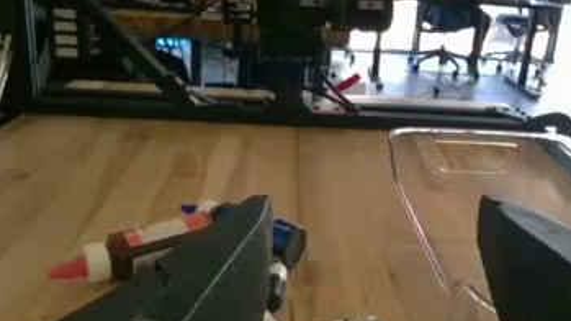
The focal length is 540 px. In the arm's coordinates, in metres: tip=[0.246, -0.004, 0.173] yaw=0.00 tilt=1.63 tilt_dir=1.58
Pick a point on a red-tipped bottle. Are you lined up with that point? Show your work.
Red-tipped bottle: at (134, 244)
Going straight down, the gripper lands: below the image
Error right in the image ≈ -0.152 m
Error up in the image ≈ 0.247 m
Image right, in the arm's axes = (cos(yaw), sin(yaw)) = (cos(0.00), sin(0.00)) = (1.000, 0.000)
Image up, in the arm's axes = (-sin(yaw), cos(yaw)) = (0.000, 1.000)
Move = error right * image right + error up * image up = -0.152 * (1.000, 0.000) + 0.247 * (0.000, 1.000) = (-0.152, 0.247) m
Goal = tip + move = (0.246, -0.004) + (-0.152, 0.247) = (0.094, 0.243) m
Length of the move = sqrt((-0.152)^2 + 0.247^2) = 0.290 m
Lined up (within 0.02 m)? 0.290 >= 0.02, so no
